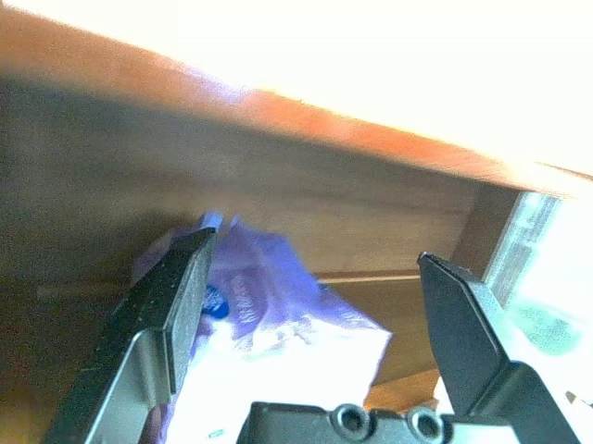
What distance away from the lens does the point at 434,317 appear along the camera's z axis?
0.338 feet

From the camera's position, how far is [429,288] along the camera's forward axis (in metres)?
0.108

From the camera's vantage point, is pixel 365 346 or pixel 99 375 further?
pixel 365 346

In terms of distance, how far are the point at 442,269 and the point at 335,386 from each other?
0.300 feet

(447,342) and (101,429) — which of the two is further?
(447,342)

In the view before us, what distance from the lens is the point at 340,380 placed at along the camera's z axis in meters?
0.166

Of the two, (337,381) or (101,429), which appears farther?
(337,381)

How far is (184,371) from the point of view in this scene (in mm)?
84

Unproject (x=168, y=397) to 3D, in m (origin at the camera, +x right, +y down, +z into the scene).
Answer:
(-0.027, 0.037, 0.077)

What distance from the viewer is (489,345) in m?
0.074

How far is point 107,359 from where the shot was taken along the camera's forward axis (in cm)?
6.3

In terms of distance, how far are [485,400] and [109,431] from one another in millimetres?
73

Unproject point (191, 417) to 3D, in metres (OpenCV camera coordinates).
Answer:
(-0.039, 0.072, 0.133)

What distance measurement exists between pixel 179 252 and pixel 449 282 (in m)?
0.070

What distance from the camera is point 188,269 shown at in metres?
0.084

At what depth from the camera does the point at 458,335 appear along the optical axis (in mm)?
87
